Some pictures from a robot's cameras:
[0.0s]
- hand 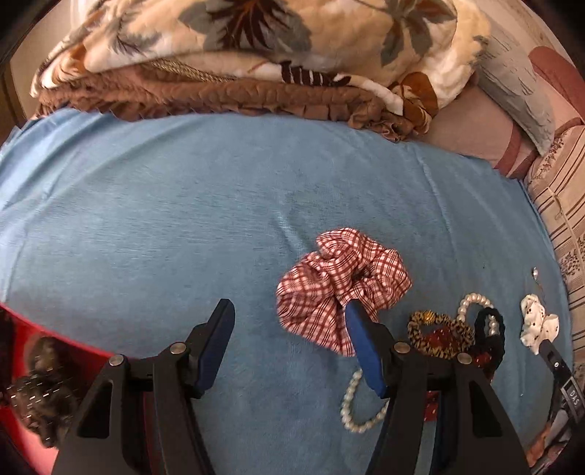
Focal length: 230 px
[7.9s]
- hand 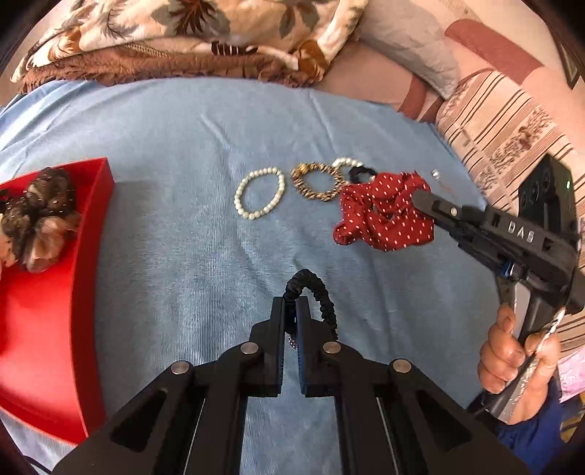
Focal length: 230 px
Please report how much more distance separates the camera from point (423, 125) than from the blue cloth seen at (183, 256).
13.7in
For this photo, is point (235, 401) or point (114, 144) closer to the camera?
point (235, 401)
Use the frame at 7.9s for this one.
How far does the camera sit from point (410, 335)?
7.6in
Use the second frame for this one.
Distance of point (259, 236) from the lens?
7.7in
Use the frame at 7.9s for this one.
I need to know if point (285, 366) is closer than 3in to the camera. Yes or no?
no
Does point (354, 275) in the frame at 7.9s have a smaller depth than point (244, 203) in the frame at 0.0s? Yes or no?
no
